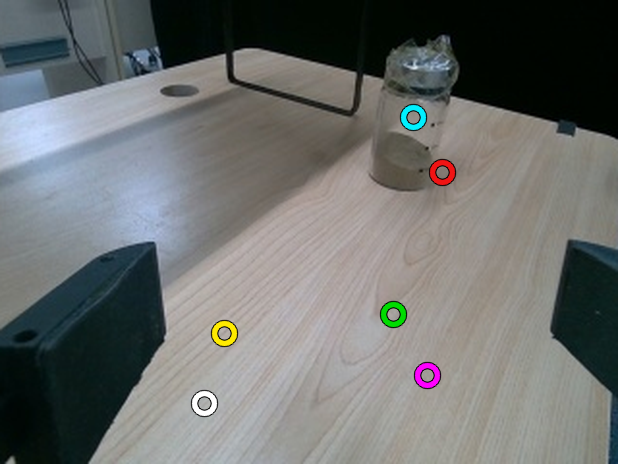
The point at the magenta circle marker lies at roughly 29 centimeters from the camera.
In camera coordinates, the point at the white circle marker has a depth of 26 centimeters.
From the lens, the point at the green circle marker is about 33 centimeters away.
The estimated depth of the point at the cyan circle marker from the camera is 46 centimeters.
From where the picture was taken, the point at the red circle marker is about 54 centimeters away.
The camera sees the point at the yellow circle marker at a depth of 30 centimeters.
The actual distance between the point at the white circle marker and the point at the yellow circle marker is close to 6 centimeters.
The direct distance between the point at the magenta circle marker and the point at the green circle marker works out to 6 centimeters.
